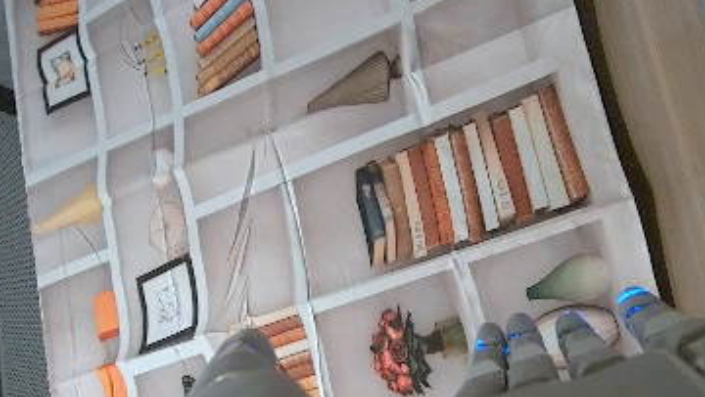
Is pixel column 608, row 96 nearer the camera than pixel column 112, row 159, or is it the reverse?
Pixel column 608, row 96 is in front.
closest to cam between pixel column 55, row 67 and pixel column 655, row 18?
It's pixel column 655, row 18.
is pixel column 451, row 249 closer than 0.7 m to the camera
Yes.
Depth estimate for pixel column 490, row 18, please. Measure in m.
0.535 m.
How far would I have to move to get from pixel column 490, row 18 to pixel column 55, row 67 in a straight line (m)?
Straight line: 0.699 m.
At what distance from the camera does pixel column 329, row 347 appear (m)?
It's roughly 0.524 m from the lens.
